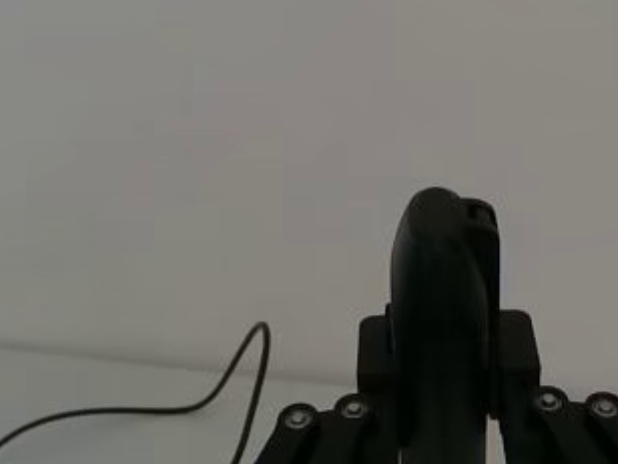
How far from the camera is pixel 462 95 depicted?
0.48 m

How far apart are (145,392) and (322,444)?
0.53 meters

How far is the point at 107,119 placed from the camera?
62.5 centimetres

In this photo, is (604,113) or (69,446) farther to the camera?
(69,446)

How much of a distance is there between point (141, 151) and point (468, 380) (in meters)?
0.50

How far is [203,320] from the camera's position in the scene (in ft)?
2.21

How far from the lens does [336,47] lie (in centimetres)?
50.9

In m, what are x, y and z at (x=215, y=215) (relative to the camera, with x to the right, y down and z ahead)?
(-0.069, -0.013, 0.617)

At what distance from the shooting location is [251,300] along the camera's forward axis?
25.13 inches

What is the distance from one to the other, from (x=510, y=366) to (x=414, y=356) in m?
0.02

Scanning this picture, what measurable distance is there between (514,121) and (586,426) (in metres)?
0.36

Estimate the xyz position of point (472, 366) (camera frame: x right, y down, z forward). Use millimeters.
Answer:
(32, 26, 152)

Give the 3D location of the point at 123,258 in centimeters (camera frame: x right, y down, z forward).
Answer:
(-15.1, 2.1, 68.2)

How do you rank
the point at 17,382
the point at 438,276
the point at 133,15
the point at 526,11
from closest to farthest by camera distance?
1. the point at 438,276
2. the point at 526,11
3. the point at 133,15
4. the point at 17,382

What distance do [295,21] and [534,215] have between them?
201 millimetres

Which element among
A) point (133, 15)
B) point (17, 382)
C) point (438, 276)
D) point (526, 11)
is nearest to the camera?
point (438, 276)

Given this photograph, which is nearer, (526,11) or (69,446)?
(526,11)

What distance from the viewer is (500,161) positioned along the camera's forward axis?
1.605ft

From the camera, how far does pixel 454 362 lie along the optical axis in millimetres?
151

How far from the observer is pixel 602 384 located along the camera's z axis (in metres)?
0.53

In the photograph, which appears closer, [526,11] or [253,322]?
[526,11]

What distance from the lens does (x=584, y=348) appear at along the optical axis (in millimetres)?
522

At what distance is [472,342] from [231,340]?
0.53 m
